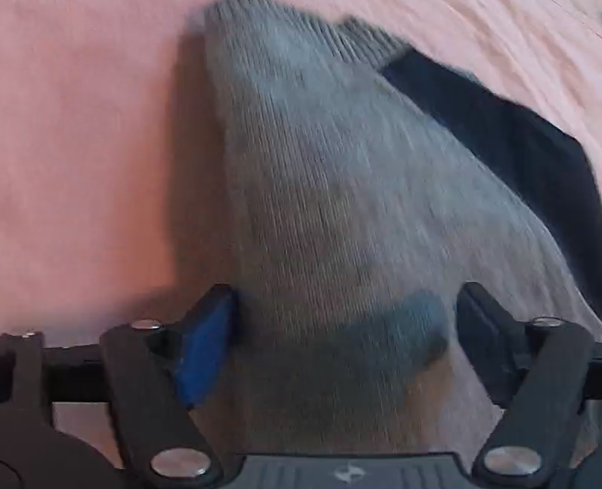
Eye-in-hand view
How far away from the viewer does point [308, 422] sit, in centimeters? about 13.9 centimeters
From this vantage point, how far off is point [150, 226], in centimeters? about 17.4 centimeters
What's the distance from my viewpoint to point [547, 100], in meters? about 0.354 meters
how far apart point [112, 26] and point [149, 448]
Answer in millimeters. about 168 millimeters
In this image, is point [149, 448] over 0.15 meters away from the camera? no
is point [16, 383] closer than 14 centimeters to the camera yes
